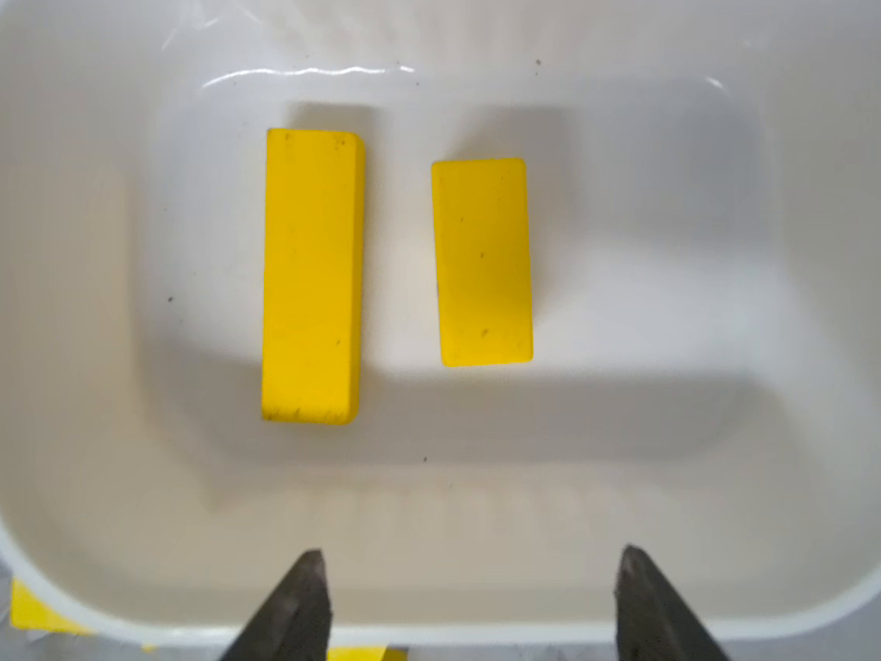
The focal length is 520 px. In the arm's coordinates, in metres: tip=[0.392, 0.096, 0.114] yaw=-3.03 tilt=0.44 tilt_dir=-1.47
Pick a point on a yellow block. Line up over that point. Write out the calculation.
Yellow block: at (316, 160)
Going straight down, the gripper lands at: (476, 424)
Gap right in the picture ≈ -0.052 m
Gap up in the picture ≈ 0.084 m
Picture right, in the arm's axes = (cos(yaw), sin(yaw)) = (cos(-3.03), sin(-3.03)) = (-0.994, -0.111)
Picture up, in the arm's axes = (-sin(yaw), cos(yaw)) = (0.111, -0.994)
Move = gap right × picture right + gap up × picture up = -0.052 × (-0.994, -0.111) + 0.084 × (0.111, -0.994) = (0.061, -0.078) m
Goal = tip + move = (0.392, 0.096) + (0.061, -0.078) = (0.453, 0.018) m
Distance to move = √(0.061² + (-0.078)²) = 0.099 m
Lined up already (within 0.02 m)? 0.099 ≥ 0.02, so no
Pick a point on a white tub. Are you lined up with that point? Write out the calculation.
White tub: at (716, 70)
Going straight down, the gripper lands at: (476, 424)
Gap right in the picture ≈ 0.078 m
Gap up in the picture ≈ 0.115 m
Picture right, in the arm's axes = (cos(yaw), sin(yaw)) = (cos(-3.03), sin(-3.03)) = (-0.994, -0.111)
Picture up, in the arm's axes = (-sin(yaw), cos(yaw)) = (0.111, -0.994)
Move = gap right × picture right + gap up × picture up = 0.078 × (-0.994, -0.111) + 0.115 × (0.111, -0.994) = (-0.065, -0.123) m
Goal = tip + move = (0.392, 0.096) + (-0.065, -0.123) = (0.327, -0.027) m
Distance to move = √((-0.065)² + (-0.123)²) = 0.139 m
Lined up (within 0.02 m)? 0.139 ≥ 0.02, so no
